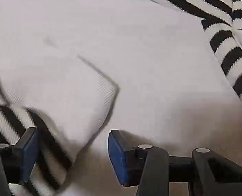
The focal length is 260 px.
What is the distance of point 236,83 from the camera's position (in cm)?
15.9

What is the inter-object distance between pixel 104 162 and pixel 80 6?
13.0 cm

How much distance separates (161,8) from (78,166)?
0.434ft

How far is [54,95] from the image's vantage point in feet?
0.619

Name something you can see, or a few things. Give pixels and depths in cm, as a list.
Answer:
- small white hoodie [63, 15]: 21.3 cm

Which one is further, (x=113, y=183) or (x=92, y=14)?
(x=92, y=14)

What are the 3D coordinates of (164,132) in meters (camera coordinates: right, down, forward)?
(0.028, 0.022, 0.167)

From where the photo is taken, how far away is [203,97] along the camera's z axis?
6.57 inches

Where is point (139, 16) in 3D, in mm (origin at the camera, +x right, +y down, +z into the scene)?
(15, -63, 195)

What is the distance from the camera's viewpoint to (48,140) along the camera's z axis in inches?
6.81

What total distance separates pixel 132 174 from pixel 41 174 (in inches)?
3.52

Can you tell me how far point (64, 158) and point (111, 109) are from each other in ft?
0.152

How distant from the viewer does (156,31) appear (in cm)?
18.8

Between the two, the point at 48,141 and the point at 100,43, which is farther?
the point at 100,43

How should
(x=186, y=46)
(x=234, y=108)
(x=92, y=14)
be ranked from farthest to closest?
1. (x=92, y=14)
2. (x=186, y=46)
3. (x=234, y=108)

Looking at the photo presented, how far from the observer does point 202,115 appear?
0.537 feet

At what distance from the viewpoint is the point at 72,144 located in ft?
0.570

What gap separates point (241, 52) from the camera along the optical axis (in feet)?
0.523
